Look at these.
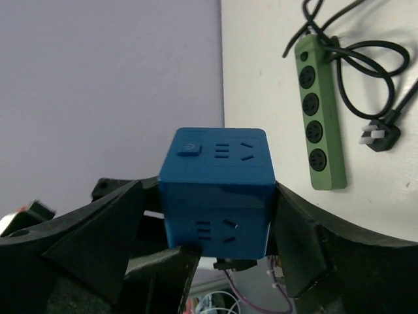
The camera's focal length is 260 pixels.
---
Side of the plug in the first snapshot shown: right.
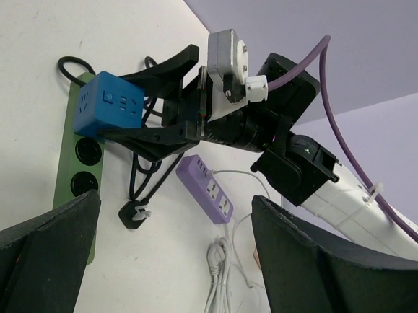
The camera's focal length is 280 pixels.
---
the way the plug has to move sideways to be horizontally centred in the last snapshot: right.
